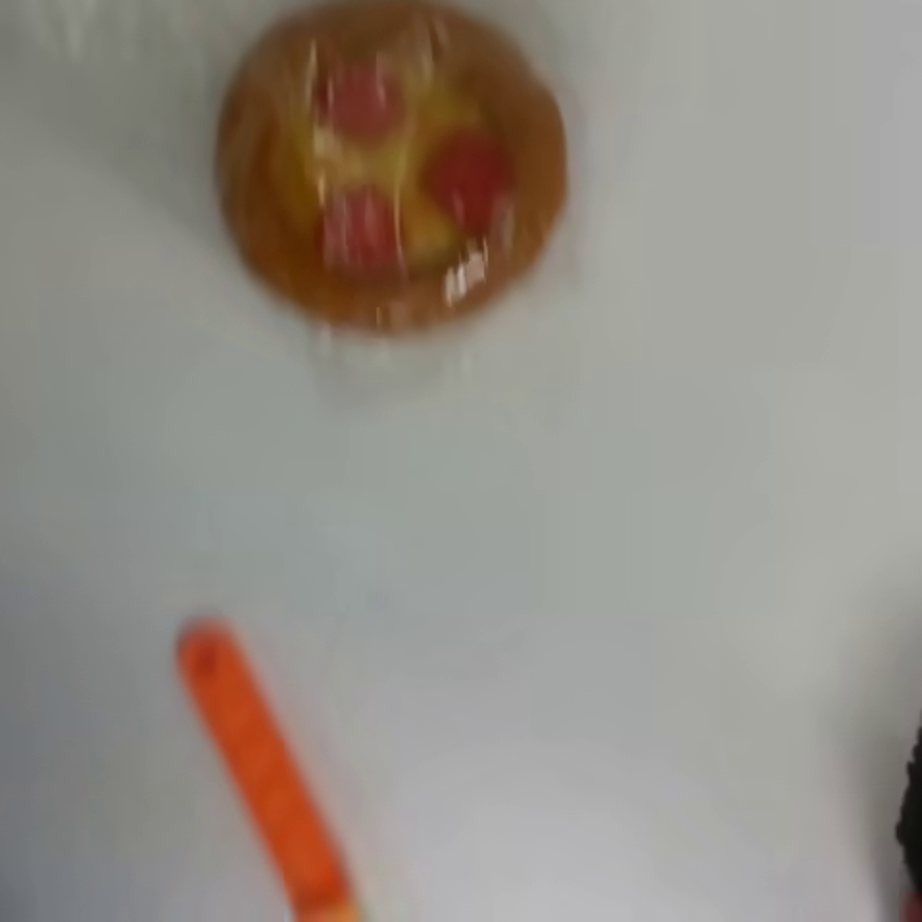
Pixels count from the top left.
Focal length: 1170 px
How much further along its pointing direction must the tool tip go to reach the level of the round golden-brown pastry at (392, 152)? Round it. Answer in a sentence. Looking down the gripper's axis, the fingertips are behind the round golden-brown pastry at (392, 152) by 15 centimeters.
